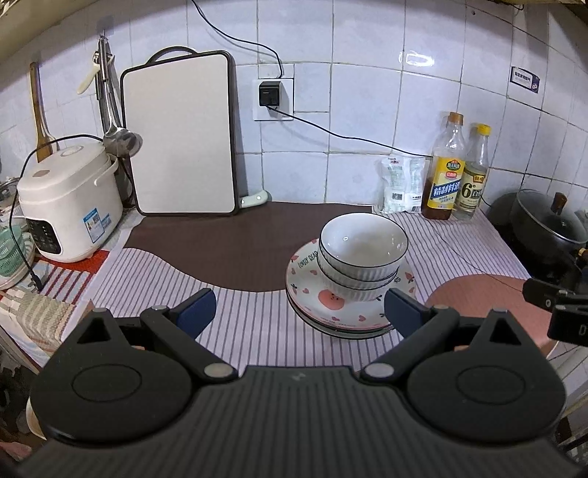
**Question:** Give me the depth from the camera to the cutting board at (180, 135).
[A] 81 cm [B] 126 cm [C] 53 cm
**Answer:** [C] 53 cm

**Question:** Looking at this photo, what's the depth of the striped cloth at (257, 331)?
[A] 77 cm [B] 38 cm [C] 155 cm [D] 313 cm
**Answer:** [B] 38 cm

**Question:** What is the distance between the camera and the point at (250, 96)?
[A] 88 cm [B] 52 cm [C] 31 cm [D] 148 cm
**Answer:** [B] 52 cm

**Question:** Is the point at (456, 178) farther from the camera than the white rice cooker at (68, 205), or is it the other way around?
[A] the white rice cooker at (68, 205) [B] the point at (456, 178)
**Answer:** [B] the point at (456, 178)

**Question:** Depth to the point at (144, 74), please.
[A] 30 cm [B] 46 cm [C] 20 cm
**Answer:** [B] 46 cm

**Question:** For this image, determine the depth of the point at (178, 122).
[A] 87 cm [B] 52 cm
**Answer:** [B] 52 cm

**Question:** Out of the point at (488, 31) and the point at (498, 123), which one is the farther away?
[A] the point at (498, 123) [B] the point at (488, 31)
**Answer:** [A] the point at (498, 123)

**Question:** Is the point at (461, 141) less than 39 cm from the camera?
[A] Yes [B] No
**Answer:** [B] No

